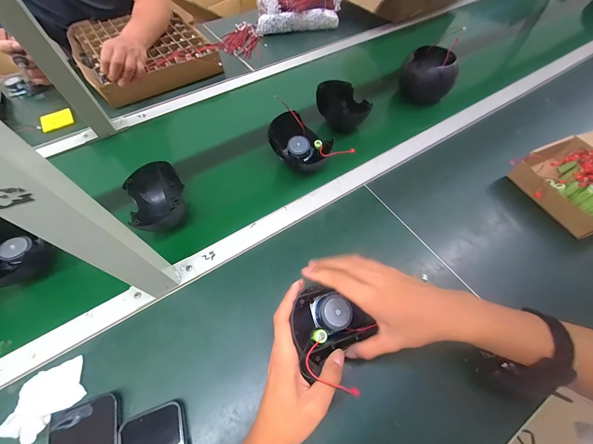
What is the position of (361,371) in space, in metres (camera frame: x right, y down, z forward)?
(0.087, 0.200, 0.343)

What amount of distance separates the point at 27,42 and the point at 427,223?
0.759 m

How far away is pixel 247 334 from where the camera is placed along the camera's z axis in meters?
0.383

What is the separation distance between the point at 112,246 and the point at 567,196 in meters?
0.697

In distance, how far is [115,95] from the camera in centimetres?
62.2

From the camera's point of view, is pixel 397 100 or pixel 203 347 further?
pixel 397 100

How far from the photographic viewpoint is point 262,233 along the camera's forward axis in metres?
0.461

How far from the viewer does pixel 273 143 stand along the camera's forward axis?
0.508m

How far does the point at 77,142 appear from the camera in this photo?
589mm

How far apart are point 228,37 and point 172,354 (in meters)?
0.925

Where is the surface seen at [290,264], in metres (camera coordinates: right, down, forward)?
(-0.011, 0.074, 0.448)

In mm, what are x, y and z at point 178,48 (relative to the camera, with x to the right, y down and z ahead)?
(-325, -478, 706)

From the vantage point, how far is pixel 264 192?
663 millimetres

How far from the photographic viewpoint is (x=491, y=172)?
1.854ft

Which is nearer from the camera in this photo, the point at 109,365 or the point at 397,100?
the point at 109,365

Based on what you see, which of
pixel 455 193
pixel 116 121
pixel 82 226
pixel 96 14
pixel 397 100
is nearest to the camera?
pixel 82 226

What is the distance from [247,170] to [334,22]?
24.44 inches

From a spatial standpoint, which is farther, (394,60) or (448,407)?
(394,60)

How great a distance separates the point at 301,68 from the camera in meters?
1.081

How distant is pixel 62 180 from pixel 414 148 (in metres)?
0.620

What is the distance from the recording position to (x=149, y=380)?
34.4 centimetres

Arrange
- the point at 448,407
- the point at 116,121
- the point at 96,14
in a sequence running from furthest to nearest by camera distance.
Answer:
the point at 96,14, the point at 116,121, the point at 448,407

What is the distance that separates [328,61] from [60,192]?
1093 millimetres
